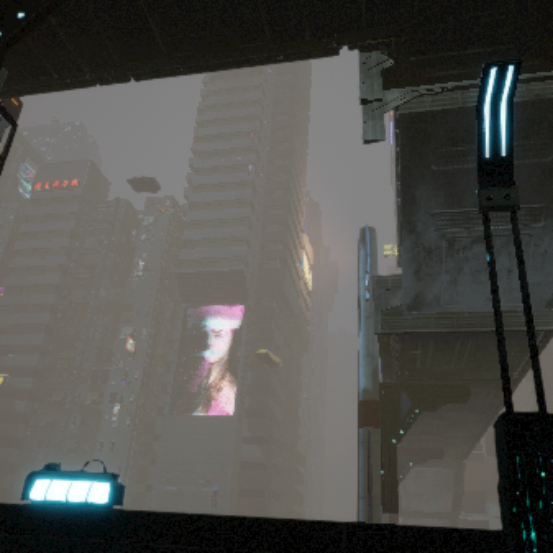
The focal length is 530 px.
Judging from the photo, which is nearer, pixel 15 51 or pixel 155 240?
pixel 15 51

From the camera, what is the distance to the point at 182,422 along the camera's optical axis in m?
61.8

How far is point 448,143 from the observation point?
1304 cm

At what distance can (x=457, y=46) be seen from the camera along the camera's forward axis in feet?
35.6

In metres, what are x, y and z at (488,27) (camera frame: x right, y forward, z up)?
(4.10, 10.42, 4.79)

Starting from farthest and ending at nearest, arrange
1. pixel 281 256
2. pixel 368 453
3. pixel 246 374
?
pixel 281 256 > pixel 246 374 > pixel 368 453

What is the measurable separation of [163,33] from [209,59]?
3.54 feet

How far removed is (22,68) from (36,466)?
2548 inches

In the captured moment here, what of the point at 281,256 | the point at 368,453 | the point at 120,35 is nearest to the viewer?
the point at 120,35

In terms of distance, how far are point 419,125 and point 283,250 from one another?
60981mm

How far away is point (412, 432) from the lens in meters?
29.5

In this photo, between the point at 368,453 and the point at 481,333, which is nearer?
the point at 481,333

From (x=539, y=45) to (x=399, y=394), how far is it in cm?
1390

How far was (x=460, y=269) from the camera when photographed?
14.7 meters

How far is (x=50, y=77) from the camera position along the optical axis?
12.4 m

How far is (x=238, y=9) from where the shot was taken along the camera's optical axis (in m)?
10.5

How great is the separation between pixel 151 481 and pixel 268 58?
199 feet

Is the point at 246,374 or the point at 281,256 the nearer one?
the point at 246,374

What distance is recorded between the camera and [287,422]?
78700 millimetres

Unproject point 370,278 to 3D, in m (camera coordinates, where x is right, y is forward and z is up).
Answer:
(4.05, 22.74, -0.14)

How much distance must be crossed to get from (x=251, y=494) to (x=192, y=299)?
1004 inches

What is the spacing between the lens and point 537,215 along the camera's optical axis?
13.6 m

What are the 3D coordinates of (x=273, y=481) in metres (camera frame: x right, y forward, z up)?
(-0.39, 60.09, -24.12)
